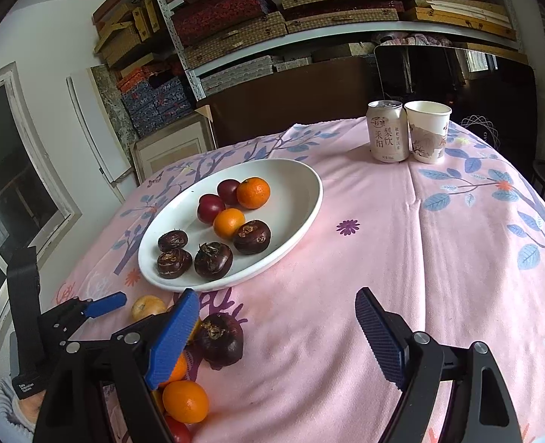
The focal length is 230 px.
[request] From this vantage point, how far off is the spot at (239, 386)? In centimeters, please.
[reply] 14.4 cm
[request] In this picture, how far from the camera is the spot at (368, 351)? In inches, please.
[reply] 5.4 in
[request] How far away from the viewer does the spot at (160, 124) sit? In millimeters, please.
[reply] 1305 mm
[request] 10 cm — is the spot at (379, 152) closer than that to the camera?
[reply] No
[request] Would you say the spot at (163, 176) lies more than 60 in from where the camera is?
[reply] No
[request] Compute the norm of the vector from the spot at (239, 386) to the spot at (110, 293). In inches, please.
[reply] 10.3 in
